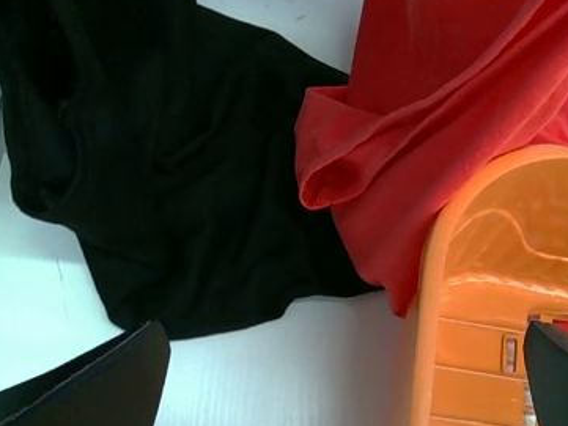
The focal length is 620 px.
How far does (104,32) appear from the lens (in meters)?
0.353

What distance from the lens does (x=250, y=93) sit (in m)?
0.451

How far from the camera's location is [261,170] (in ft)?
1.422

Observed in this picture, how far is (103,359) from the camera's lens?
0.387 feet

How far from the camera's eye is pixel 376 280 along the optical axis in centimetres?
36.4

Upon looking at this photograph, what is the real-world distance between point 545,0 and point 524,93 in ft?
0.106

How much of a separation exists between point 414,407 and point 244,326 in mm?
191

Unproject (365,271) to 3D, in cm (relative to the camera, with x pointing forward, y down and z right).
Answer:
(37.5, 3.6, 5.1)

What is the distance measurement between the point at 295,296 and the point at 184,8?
0.686 ft

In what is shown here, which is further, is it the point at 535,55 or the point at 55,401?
the point at 535,55

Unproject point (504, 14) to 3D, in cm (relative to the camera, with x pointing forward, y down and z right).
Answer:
(20.2, -6.5, 7.3)

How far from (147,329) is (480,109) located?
0.150 meters

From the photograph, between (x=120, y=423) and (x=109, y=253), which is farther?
(x=109, y=253)

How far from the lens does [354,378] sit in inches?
15.49

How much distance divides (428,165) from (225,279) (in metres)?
0.185

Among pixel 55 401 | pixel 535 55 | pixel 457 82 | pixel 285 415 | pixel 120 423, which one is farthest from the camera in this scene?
pixel 285 415

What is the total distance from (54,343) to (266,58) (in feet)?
0.794

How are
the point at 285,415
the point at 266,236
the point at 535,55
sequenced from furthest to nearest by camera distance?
the point at 266,236 → the point at 285,415 → the point at 535,55

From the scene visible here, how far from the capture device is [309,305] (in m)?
0.413

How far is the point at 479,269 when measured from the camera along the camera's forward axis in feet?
1.272

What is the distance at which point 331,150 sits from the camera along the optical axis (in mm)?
350

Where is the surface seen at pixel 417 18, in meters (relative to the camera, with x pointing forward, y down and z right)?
(0.302, -0.094, 0.065)

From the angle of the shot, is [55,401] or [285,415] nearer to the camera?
[55,401]
